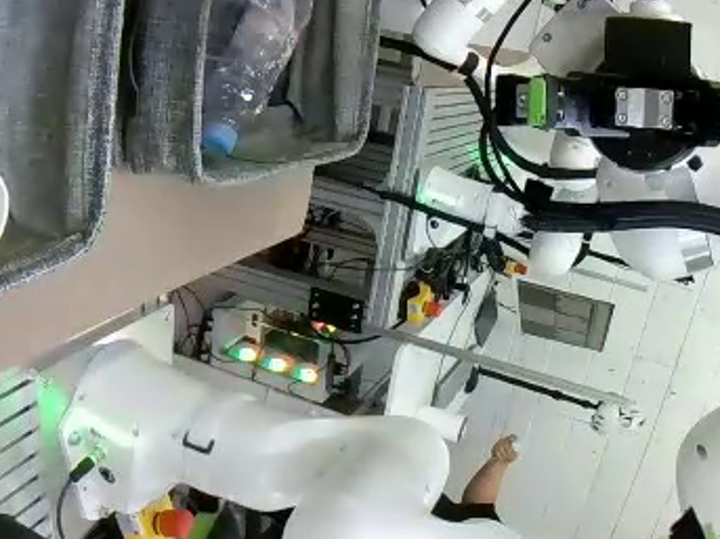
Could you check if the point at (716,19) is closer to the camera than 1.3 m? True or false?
False.

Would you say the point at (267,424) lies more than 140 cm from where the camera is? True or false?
False.

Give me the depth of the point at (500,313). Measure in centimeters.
Roughly 297.6 cm.

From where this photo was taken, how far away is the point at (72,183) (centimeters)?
Maybe 44.3 cm.

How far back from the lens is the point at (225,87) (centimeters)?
61.1 cm.

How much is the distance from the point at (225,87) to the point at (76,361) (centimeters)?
It's about 35.2 cm.

